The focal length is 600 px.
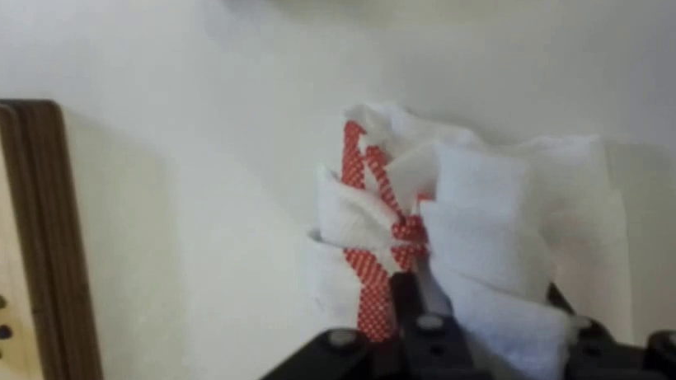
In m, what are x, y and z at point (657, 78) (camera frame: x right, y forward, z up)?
(0.086, 0.163, 0.030)

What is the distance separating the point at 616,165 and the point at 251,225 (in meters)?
0.12

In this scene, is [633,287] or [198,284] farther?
[198,284]

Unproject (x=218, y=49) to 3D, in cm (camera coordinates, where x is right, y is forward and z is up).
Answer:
(-3.9, 20.2, 4.6)

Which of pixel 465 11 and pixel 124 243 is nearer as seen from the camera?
pixel 465 11

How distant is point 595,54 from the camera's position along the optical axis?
167 millimetres

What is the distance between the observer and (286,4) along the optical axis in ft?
0.63

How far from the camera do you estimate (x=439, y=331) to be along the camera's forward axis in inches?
4.87

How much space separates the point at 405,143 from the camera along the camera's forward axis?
17.3 cm

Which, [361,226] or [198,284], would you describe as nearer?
[361,226]

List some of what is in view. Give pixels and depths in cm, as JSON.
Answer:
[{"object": "towel", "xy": [485, 189], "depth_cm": 14.1}]

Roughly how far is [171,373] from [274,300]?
0.06 m

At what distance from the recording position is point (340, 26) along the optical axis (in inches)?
7.38

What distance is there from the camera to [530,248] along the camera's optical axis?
13.5 cm

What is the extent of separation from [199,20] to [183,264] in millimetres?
88

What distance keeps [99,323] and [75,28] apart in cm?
11.5

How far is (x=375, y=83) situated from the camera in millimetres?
188

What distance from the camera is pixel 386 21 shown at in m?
0.18
